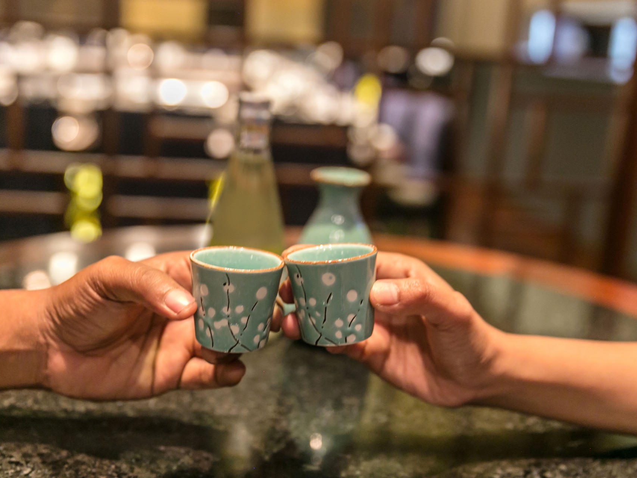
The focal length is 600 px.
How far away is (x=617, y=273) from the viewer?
113 inches

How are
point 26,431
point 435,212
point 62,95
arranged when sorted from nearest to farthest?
1. point 26,431
2. point 62,95
3. point 435,212

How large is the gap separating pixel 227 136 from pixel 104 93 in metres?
0.57

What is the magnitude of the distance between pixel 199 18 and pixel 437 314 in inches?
113

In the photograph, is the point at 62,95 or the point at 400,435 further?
the point at 62,95

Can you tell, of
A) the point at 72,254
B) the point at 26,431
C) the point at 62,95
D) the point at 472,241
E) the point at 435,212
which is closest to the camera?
the point at 26,431

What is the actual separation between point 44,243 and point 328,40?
171cm

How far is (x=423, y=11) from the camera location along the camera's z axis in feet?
8.81

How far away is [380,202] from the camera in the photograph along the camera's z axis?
3.40 m

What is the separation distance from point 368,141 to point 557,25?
973 millimetres

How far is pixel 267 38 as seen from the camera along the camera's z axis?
8.38 feet

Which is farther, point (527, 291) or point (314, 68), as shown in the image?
point (314, 68)

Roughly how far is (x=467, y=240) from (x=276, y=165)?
2038 mm

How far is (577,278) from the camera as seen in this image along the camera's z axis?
130 centimetres

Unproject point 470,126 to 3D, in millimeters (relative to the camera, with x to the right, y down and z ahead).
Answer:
(1339, -988, 5314)

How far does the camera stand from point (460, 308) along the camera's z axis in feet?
1.92

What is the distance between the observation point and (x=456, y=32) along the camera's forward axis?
14.8 ft

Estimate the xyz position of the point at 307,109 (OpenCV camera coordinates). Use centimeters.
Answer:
(-6, -72, 336)

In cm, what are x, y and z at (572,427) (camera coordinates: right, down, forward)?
(29, 21, 69)

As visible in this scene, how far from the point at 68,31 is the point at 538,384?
96.1 inches

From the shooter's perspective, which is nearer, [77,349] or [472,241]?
[77,349]

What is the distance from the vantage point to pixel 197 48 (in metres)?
2.82

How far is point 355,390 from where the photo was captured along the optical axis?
0.74 meters
